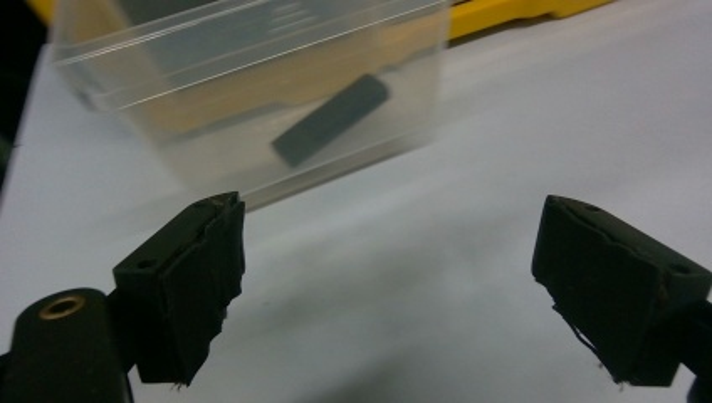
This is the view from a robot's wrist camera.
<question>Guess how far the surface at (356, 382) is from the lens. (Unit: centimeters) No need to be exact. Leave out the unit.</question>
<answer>13</answer>
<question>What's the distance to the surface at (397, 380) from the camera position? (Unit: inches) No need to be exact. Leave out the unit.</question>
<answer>5</answer>
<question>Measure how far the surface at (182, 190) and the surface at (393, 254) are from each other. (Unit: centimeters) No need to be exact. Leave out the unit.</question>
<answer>12</answer>
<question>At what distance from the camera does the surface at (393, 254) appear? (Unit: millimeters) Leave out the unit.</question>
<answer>161</answer>
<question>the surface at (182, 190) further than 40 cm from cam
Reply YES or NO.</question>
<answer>NO</answer>
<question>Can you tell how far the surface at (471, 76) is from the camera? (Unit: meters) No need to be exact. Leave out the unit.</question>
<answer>0.22</answer>
